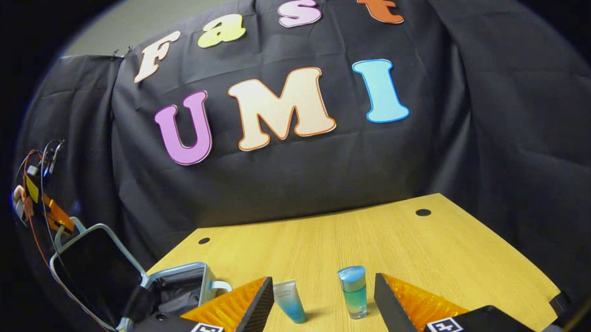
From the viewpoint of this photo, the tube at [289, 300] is 26.5 centimetres away.
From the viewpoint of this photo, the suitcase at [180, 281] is 40.8 centimetres away.
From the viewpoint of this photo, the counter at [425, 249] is 41.8 centimetres away.
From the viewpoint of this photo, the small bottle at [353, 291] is 24.4 centimetres away.
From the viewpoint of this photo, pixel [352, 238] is 57.8 centimetres away.
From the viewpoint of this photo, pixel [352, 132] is 76.0 centimetres away.
